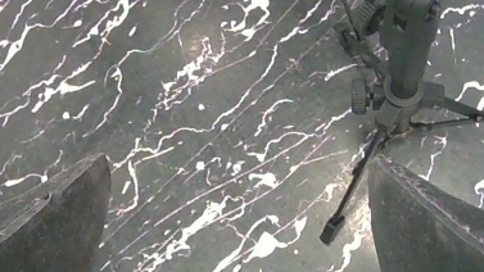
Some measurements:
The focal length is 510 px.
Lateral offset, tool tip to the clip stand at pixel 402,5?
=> Should be 0.061 m to the right.
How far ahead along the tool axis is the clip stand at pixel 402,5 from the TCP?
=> I'd say 0.066 m.
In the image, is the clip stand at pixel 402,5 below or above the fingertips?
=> The clip stand at pixel 402,5 appears above the fingertips in the image.
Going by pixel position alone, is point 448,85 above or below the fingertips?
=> In the image, point 448,85 is above the fingertips.
